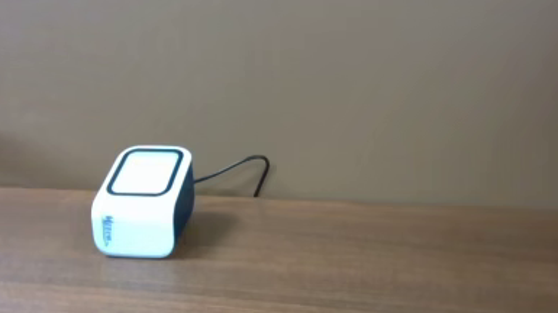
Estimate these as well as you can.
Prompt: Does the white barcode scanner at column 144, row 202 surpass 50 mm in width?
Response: Yes.

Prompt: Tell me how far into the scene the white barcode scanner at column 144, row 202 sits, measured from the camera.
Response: Somewhere near 19.0 in.

